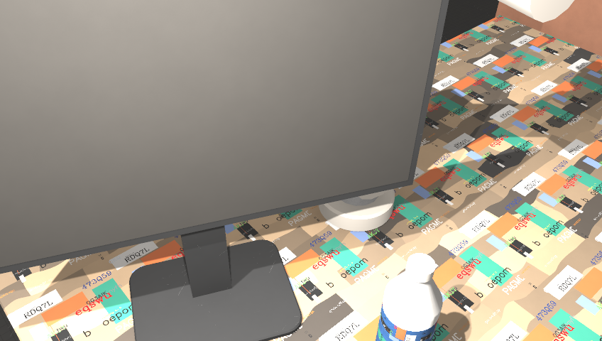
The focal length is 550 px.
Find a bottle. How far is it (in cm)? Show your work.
Position in the image: (411, 303)
Opposite edges: (384, 294), (441, 305)
Size in pixels = √((441 - 384)² + (305 - 294)²) = 58 px
Actual size ≈ 6.3 cm
Distance = focal length × actual size / size in pixels = 550 × 6.3 / 58 = 59.7 cm
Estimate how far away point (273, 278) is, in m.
0.80
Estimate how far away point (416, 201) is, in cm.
93.6
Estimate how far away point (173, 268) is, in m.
0.81
